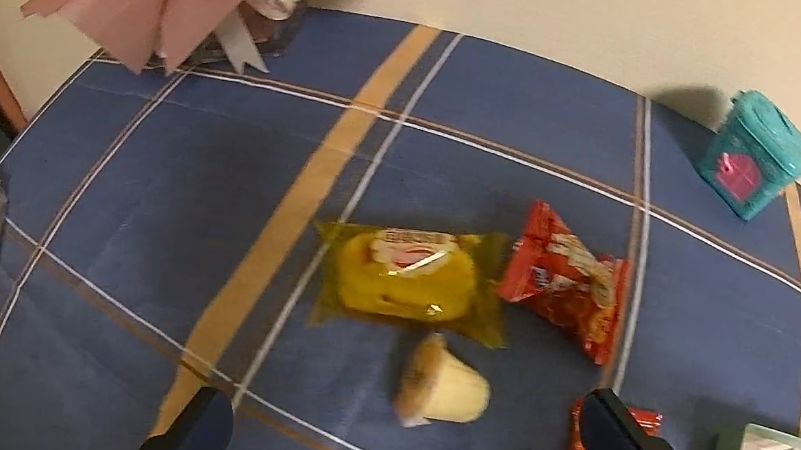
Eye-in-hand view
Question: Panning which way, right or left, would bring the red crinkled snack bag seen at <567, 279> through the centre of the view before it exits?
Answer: right

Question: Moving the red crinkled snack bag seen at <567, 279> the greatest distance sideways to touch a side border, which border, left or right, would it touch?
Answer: left

